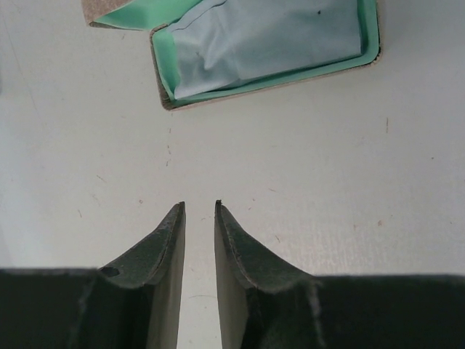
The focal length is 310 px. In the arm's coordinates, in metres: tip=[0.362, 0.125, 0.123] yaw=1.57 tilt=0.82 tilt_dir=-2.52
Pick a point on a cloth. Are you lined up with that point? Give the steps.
Cloth: pixel (262, 41)
Where the gripper would land if it went straight down: (275, 165)
Error right in the image ≈ -0.012 m
Error up in the image ≈ 0.089 m
Image right, in the arm's axes = (cos(yaw), sin(yaw)) = (cos(1.57), sin(1.57)) = (0.001, 1.000)
Image up, in the arm's axes = (-sin(yaw), cos(yaw)) = (-1.000, 0.001)
Move = error right × image right + error up × image up = -0.012 × (0.001, 1.000) + 0.089 × (-1.000, 0.001) = (-0.089, -0.012) m
Target = tip + move = (0.362, 0.125) + (-0.089, -0.012) = (0.273, 0.113) m
Length of the move = √((-0.089)² + (-0.012)²) = 0.090 m
Lined up (within 0.02 m)? 0.090 ≥ 0.02, so no
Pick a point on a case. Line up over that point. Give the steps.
Case: pixel (269, 83)
Where the gripper would land if it went straight down: (275, 165)
Error right in the image ≈ -0.005 m
Error up in the image ≈ 0.060 m
Image right, in the arm's axes = (cos(yaw), sin(yaw)) = (cos(1.57), sin(1.57)) = (0.001, 1.000)
Image up, in the arm's axes = (-sin(yaw), cos(yaw)) = (-1.000, 0.001)
Move = error right × image right + error up × image up = -0.005 × (0.001, 1.000) + 0.060 × (-1.000, 0.001) = (-0.060, -0.005) m
Target = tip + move = (0.362, 0.125) + (-0.060, -0.005) = (0.302, 0.120) m
Length of the move = √((-0.060)² + (-0.005)²) = 0.060 m
Lined up already (within 0.02 m)? 0.060 ≥ 0.02, so no
